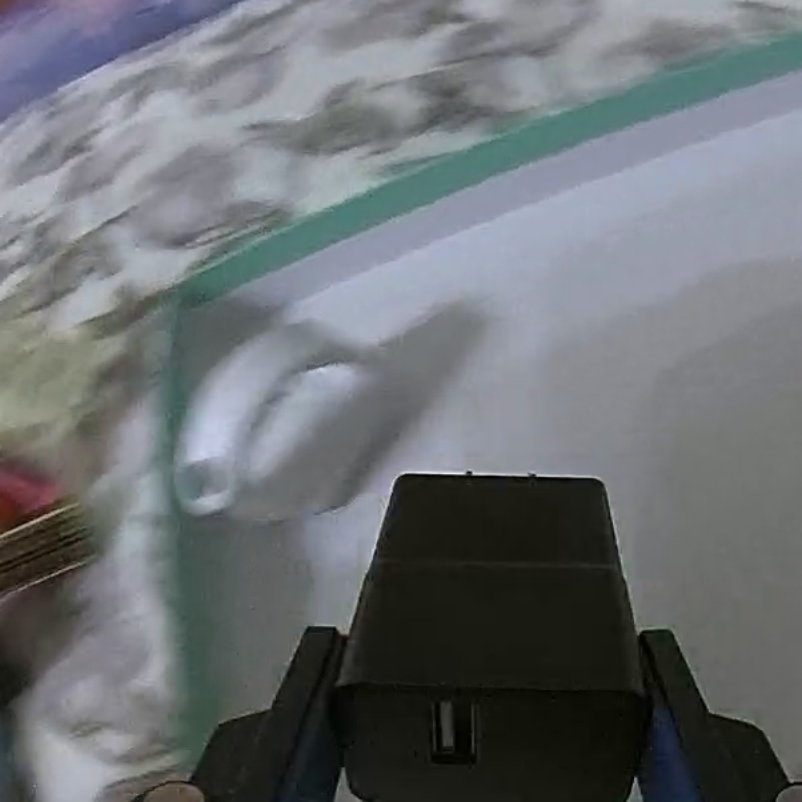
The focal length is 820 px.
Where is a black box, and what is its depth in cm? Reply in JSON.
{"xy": [489, 688], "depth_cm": 9.7}
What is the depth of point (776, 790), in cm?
7.8
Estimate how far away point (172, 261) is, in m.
0.306
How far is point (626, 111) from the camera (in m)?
0.237
